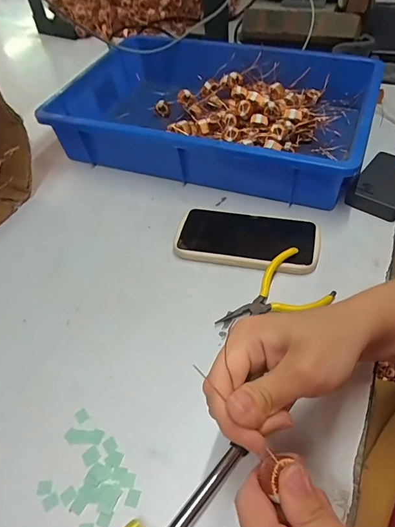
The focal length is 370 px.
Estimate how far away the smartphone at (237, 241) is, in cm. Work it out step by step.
Opposite edges: (176, 233), (319, 251)
True size parallel to the image plane ~ 17.3 cm
Apparent size = sqrt((319 - 176)**2 + (251 - 233)**2) = 144 px
Depth = focal length * true size / apparent size = 370 * 17.3 / 144 = 44.5 cm
